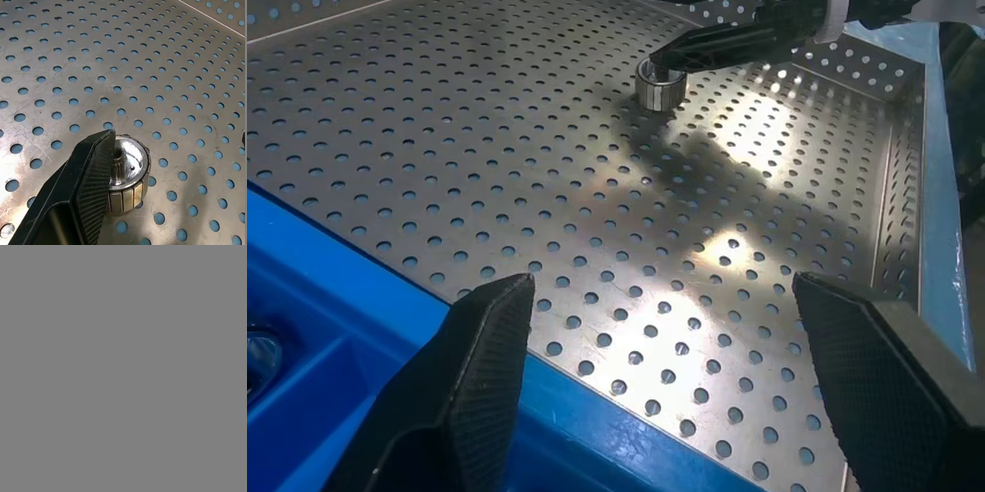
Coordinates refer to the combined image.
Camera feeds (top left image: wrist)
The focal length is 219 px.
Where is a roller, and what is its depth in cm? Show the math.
Position in the image: (127, 174)
Endpoints: (124, 212), (134, 138)
Apparent size = √((134 - 124)² + (212 - 138)²) = 75 px
Physical size ≈ 4.0 cm
Distance = focal length × physical size / apparent size = 219 × 4.0 / 75 = 11.7 cm
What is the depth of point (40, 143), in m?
0.133
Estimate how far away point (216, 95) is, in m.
0.194
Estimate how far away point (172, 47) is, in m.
0.214
